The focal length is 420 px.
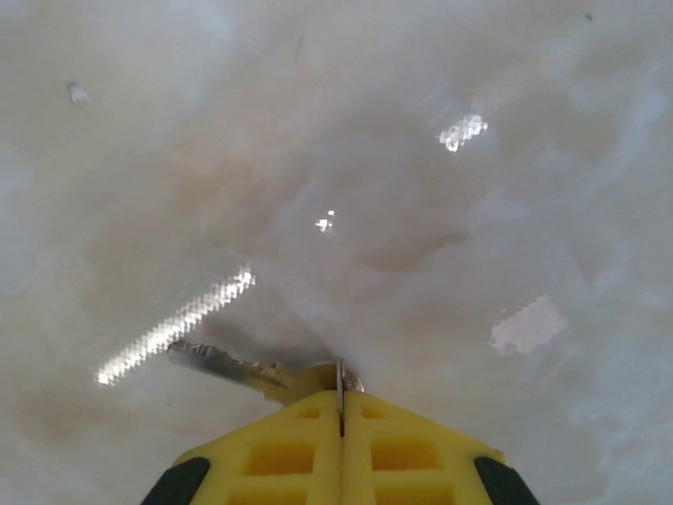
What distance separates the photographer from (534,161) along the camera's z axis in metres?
0.083

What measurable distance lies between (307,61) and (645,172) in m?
0.072

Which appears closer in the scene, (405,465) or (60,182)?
(405,465)

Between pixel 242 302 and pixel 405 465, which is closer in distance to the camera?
pixel 405 465

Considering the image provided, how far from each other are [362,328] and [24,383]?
0.282ft

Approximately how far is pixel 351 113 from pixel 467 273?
4.1cm

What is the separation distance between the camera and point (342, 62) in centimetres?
8.4

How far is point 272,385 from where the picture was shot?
3.80 inches

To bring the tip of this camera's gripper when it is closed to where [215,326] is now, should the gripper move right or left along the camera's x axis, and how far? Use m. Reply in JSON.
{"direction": "left", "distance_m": 0.029}

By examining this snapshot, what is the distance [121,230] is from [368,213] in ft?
0.184

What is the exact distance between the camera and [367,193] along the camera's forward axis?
0.287ft

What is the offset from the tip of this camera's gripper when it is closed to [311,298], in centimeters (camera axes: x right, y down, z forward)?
(-0.6, -2.6, -0.1)

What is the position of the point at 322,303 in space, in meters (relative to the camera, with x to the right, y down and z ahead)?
(-0.003, 0.010, 0.092)

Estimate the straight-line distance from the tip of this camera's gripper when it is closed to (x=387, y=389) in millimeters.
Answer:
12

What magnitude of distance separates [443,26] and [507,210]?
3.9 centimetres

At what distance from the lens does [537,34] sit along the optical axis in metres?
0.080

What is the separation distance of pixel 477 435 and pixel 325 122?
77 millimetres

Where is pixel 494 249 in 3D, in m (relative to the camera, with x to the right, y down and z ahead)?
(0.033, -0.001, 0.087)

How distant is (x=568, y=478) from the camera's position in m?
0.094

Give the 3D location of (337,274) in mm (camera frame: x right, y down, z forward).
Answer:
(0, 4, 91)

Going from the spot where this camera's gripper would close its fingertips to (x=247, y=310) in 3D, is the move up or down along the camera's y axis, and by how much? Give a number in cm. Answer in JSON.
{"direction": "up", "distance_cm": 2.3}

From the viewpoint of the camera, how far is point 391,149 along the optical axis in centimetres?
8.6

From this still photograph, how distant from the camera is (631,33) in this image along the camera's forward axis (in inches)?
3.08

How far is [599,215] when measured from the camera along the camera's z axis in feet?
0.276
